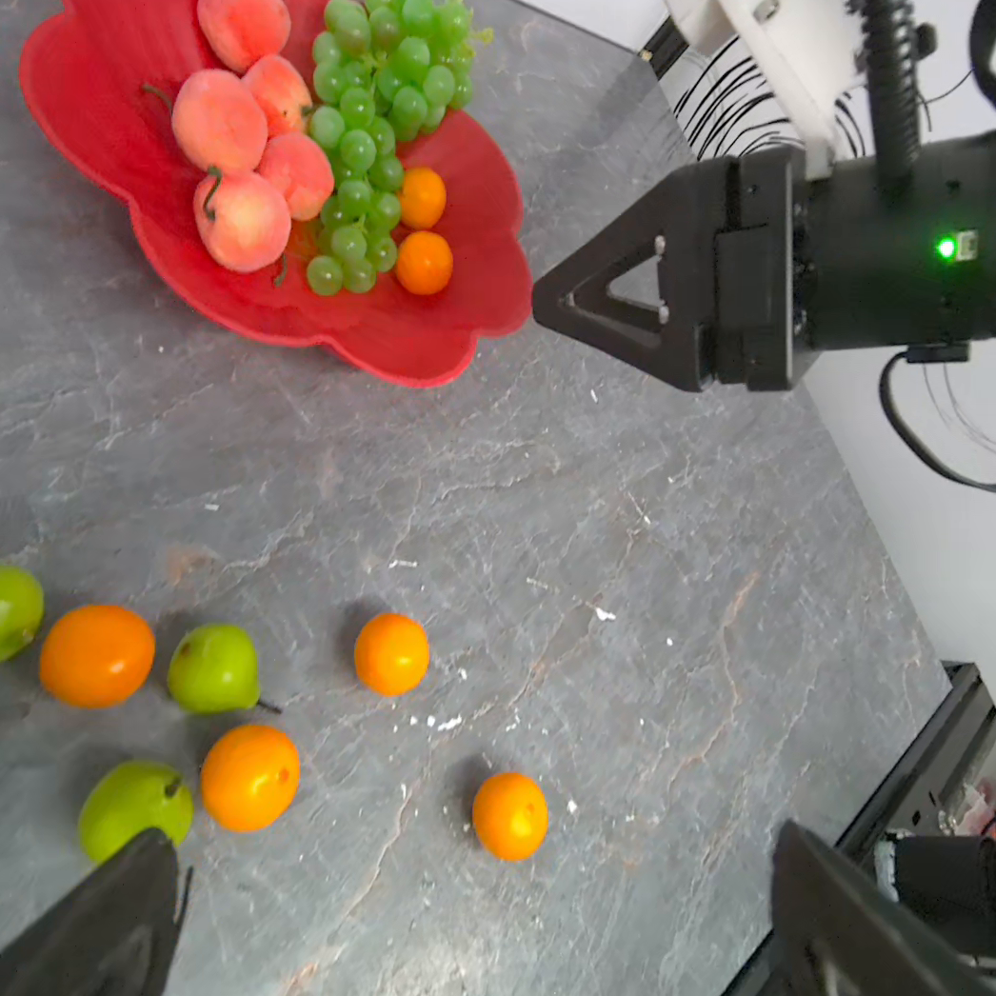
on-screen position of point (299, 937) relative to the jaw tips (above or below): Below.
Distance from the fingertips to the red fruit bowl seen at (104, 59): 13.4 inches.
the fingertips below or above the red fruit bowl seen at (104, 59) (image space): Below.
